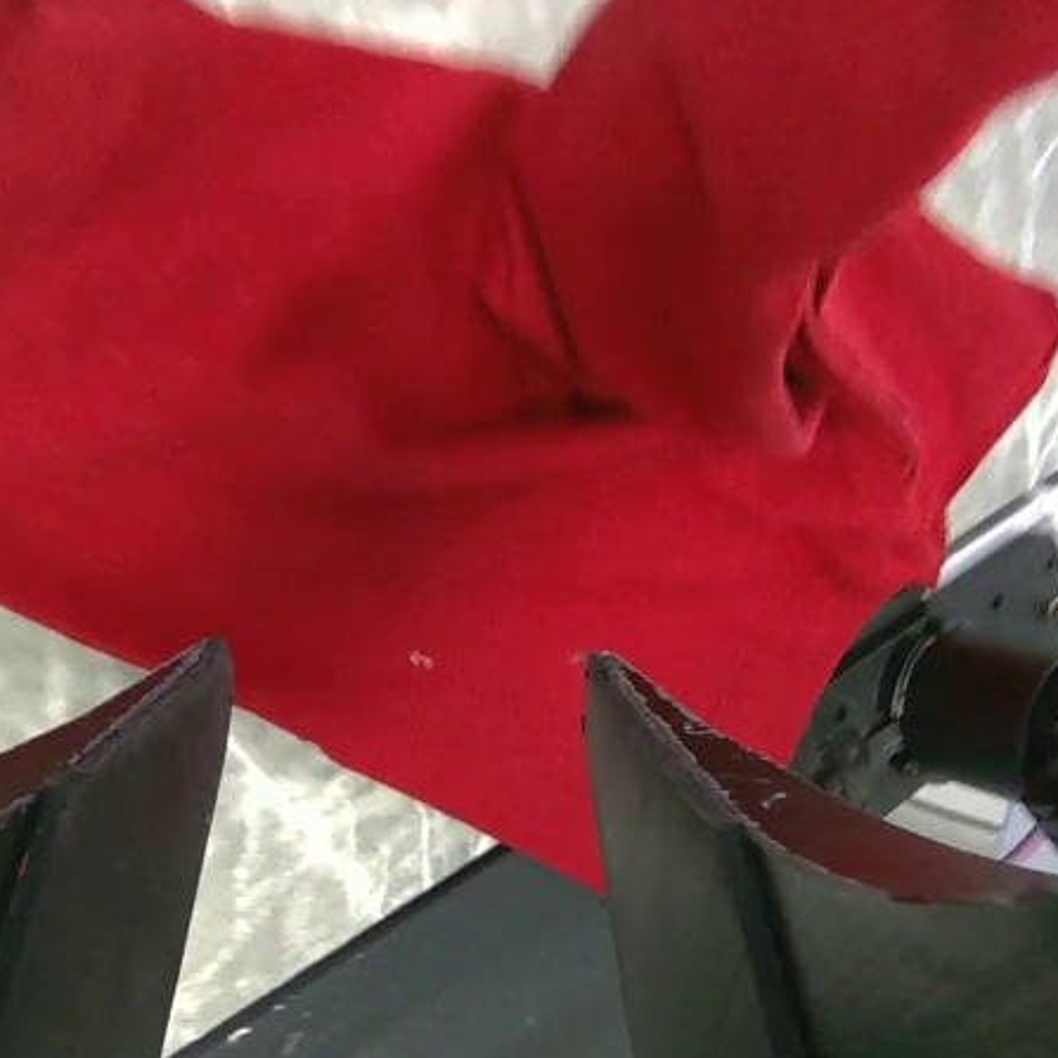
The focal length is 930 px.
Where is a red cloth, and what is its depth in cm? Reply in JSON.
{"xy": [410, 377], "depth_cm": 25.1}
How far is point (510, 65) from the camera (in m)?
0.285
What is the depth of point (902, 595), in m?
0.354
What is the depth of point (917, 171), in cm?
15.6
